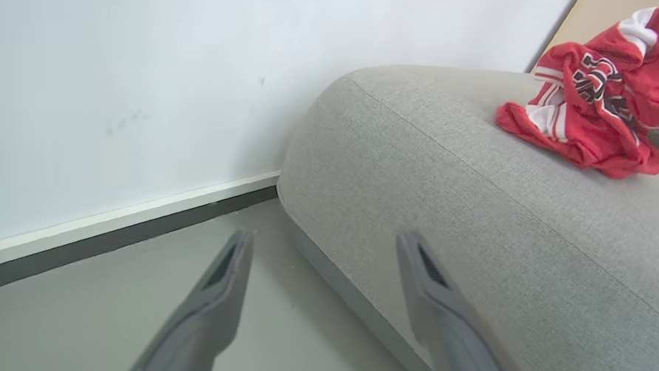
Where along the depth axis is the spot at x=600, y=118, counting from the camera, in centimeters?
39.8
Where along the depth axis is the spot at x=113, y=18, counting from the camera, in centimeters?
34.2
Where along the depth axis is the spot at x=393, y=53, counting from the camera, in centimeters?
74.0
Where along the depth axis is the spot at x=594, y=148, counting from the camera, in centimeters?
40.1
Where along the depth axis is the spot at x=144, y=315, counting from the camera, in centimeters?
45.8
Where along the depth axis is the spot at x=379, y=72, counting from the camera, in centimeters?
50.9
